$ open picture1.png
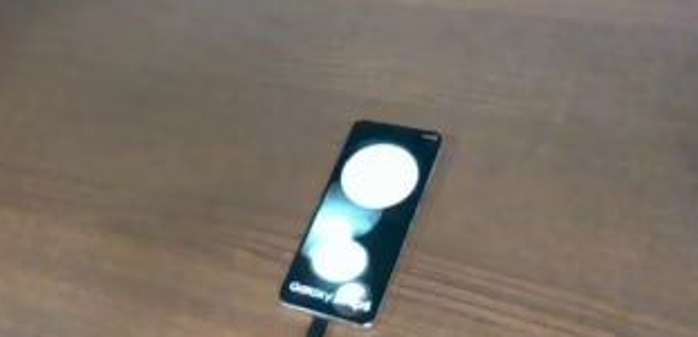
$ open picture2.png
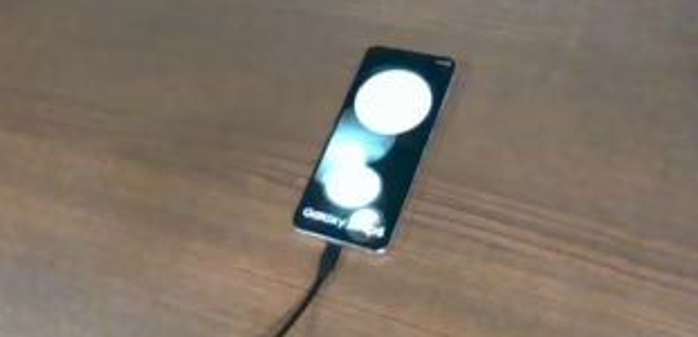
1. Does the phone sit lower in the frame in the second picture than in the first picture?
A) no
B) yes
A)
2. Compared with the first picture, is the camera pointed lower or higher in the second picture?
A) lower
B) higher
A)
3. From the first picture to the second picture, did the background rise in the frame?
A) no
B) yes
B)
